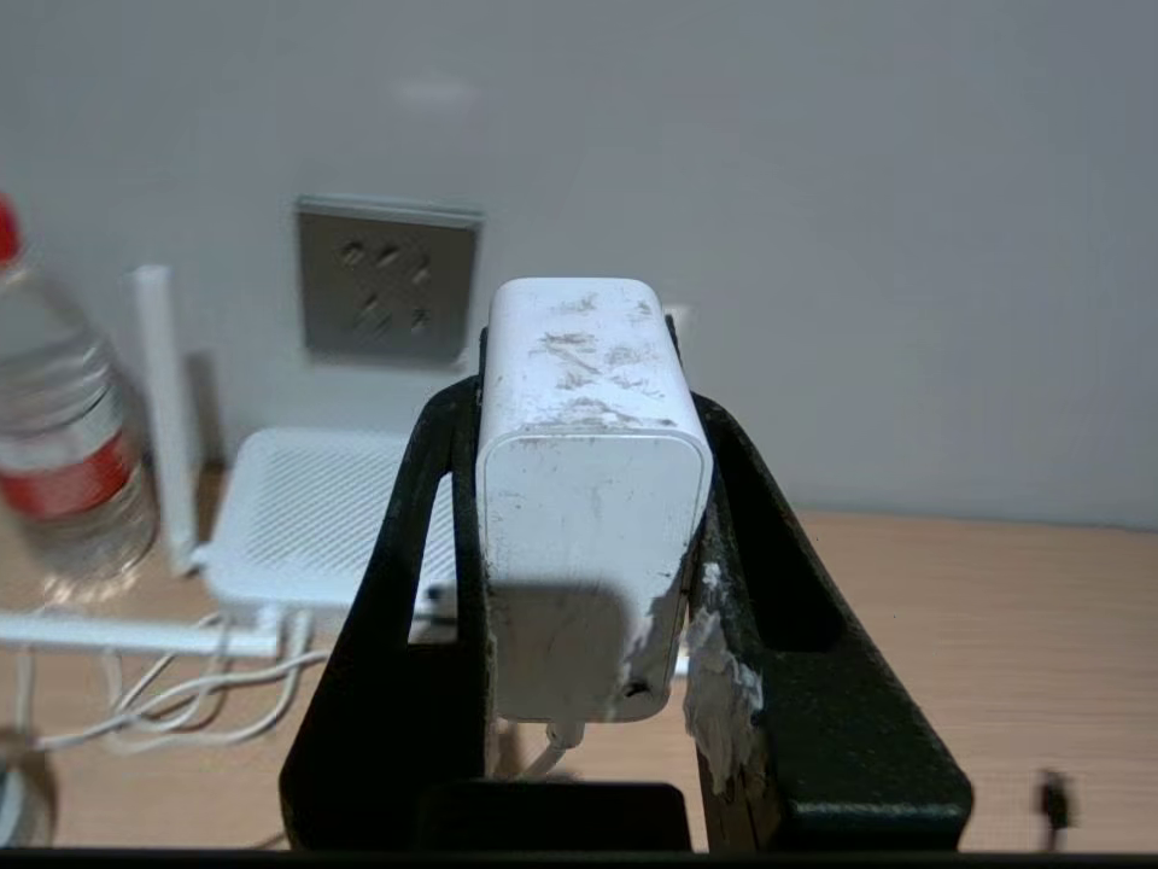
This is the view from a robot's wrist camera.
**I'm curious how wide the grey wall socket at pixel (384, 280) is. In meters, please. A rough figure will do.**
0.09

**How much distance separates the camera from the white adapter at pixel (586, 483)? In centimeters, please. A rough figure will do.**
10

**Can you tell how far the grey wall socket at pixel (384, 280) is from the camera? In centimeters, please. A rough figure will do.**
40

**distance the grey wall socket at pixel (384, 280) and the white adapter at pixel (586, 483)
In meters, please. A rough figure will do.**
0.33

